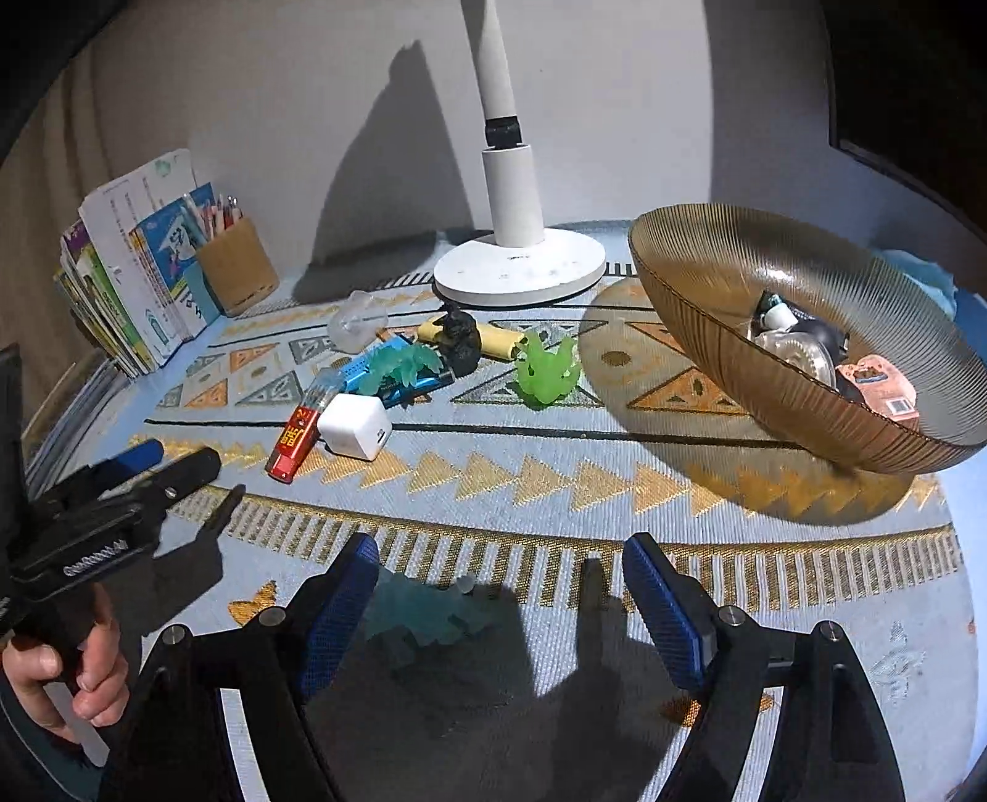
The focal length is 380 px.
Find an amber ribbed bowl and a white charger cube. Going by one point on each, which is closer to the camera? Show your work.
Amber ribbed bowl: pixel (704, 260), depth ≈ 24.7 cm
White charger cube: pixel (355, 424), depth ≈ 18.2 cm
Depths: 18.2 < 24.7
Answer: white charger cube
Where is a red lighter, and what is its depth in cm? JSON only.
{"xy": [300, 435], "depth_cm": 20.1}
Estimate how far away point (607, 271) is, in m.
0.310
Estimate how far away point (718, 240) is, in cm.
24.5
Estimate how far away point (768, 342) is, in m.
0.164
